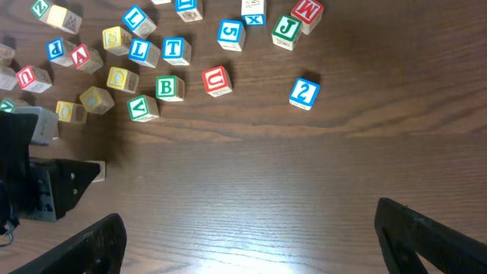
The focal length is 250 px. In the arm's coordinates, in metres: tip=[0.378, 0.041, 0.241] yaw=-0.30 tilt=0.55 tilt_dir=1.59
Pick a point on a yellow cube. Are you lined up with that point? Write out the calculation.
Yellow cube: at (97, 101)
Spot straight below the gripper: (276, 178)
Gap right in the picture: about -0.261 m
Gap up in the picture: about 0.109 m
Picture right, in the arm's axes = (cos(yaw), sin(yaw)) = (cos(-0.30), sin(-0.30)) = (0.955, -0.296)
Picture up, in the arm's axes = (-sin(yaw), cos(yaw)) = (0.296, 0.955)
Move = gap right * picture right + gap up * picture up = -0.261 * (0.955, -0.296) + 0.109 * (0.296, 0.955) = (-0.217, 0.181) m
New position = tip + move = (0.378, 0.041) + (-0.217, 0.181) = (0.161, 0.222) m
Length of the move = sqrt((-0.217)^2 + 0.181^2) = 0.283 m
Lined up (within 0.02 m)? 0.283 >= 0.02, so no
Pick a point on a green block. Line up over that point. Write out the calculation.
Green block: at (286, 29)
Spot straight below the gripper: (276, 178)
Gap right in the picture: about 0.017 m
Gap up in the picture: about 0.191 m
Picture right, in the arm's axes = (cos(yaw), sin(yaw)) = (cos(-0.30), sin(-0.30)) = (0.955, -0.296)
Picture up, in the arm's axes = (-sin(yaw), cos(yaw)) = (0.296, 0.955)
Move = gap right * picture right + gap up * picture up = 0.017 * (0.955, -0.296) + 0.191 * (0.296, 0.955) = (0.073, 0.177) m
New position = tip + move = (0.378, 0.041) + (0.073, 0.177) = (0.451, 0.218) m
Length of the move = sqrt(0.073^2 + 0.177^2) = 0.191 m
Lined up to begin with (within 0.02 m)? 0.191 >= 0.02, so no
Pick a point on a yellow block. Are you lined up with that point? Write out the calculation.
Yellow block: at (117, 76)
Spot straight below the gripper: (276, 178)
Gap right in the picture: about -0.227 m
Gap up in the picture: about 0.144 m
Picture right, in the arm's axes = (cos(yaw), sin(yaw)) = (cos(-0.30), sin(-0.30)) = (0.955, -0.296)
Picture up, in the arm's axes = (-sin(yaw), cos(yaw)) = (0.296, 0.955)
Move = gap right * picture right + gap up * picture up = -0.227 * (0.955, -0.296) + 0.144 * (0.296, 0.955) = (-0.174, 0.205) m
New position = tip + move = (0.378, 0.041) + (-0.174, 0.205) = (0.204, 0.246) m
Length of the move = sqrt((-0.174)^2 + 0.205^2) = 0.269 m
Lined up (within 0.02 m)? 0.269 >= 0.02, so no
